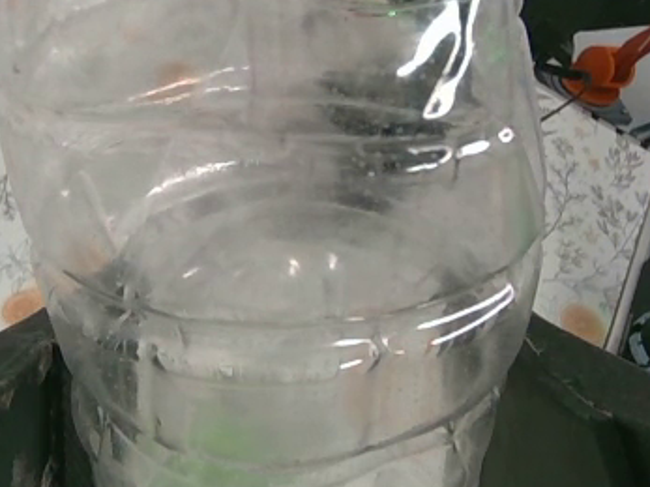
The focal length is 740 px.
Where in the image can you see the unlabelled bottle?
[276,163]

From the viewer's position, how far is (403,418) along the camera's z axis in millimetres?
101

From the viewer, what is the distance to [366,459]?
0.10 m

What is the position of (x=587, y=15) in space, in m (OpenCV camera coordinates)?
(0.139, -0.121, 0.386)

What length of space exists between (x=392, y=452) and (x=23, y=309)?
1.441ft

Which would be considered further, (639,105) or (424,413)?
(639,105)

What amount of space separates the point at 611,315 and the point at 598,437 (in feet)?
1.96

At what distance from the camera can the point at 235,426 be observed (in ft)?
0.32

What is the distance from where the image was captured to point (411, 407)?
100 mm

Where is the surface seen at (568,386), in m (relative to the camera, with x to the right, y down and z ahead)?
(0.027, 0.016, 0.085)

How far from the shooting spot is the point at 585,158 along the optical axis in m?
0.73

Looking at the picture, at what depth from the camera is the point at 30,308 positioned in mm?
489

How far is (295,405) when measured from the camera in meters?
0.10

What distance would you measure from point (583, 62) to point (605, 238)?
0.791 ft

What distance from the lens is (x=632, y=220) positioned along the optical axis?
70.4 centimetres

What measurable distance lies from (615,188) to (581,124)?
0.268 ft

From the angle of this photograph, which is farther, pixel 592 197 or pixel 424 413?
pixel 592 197
